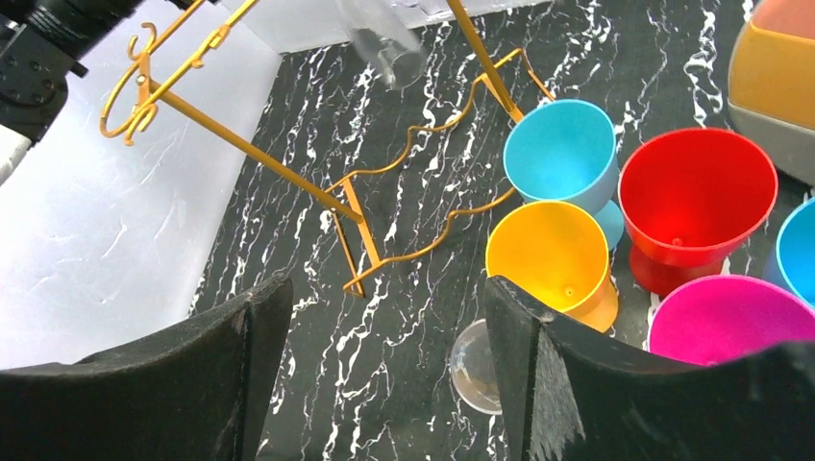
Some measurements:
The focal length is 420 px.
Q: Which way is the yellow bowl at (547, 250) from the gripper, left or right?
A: Right
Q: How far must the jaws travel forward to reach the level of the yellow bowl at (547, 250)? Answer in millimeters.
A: 131 mm
